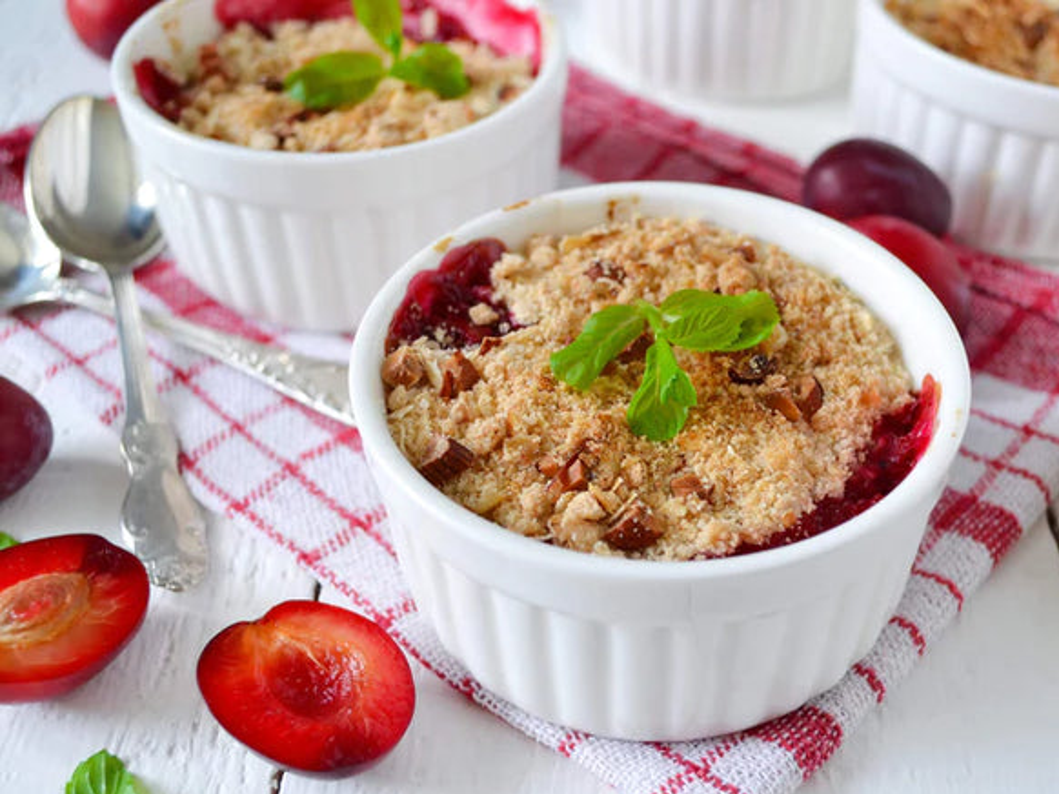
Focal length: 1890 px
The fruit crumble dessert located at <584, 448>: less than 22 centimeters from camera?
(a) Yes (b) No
(b) No
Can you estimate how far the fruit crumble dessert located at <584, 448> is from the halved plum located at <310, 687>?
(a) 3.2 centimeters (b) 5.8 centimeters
(b) 5.8 centimeters
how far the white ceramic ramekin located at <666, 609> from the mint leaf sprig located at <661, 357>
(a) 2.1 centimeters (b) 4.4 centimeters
(b) 4.4 centimeters
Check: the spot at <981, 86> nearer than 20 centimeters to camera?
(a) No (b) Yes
(a) No
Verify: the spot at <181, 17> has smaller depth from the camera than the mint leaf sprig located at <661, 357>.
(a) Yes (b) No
(b) No
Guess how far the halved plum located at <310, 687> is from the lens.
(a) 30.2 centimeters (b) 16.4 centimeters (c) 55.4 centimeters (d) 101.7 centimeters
(a) 30.2 centimeters
